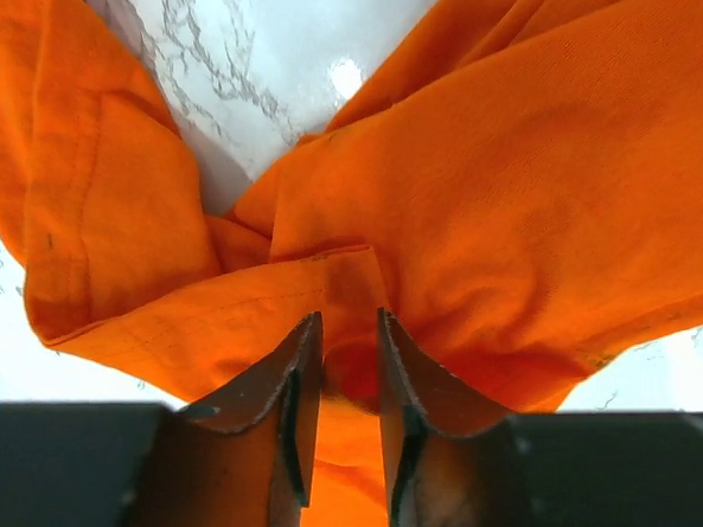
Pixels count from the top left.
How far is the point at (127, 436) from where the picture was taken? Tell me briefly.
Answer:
Approximately 3.3 cm.
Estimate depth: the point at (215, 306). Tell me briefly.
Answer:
16.0 cm.
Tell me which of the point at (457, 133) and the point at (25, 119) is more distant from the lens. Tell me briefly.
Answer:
Farther: the point at (25, 119)
